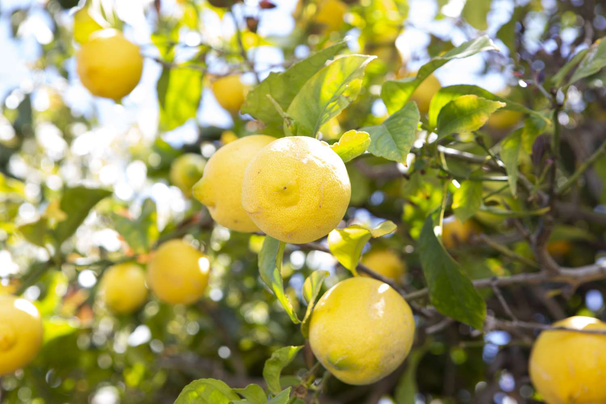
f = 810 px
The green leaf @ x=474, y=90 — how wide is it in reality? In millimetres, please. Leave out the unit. 40
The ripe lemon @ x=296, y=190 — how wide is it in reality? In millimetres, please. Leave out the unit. 62
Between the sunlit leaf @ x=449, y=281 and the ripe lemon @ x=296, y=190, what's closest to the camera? ripe lemon
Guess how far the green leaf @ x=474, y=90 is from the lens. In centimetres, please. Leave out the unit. 54.4
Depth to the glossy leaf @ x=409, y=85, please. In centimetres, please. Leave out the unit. 55.3
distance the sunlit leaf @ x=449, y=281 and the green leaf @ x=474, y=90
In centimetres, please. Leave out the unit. 13.1
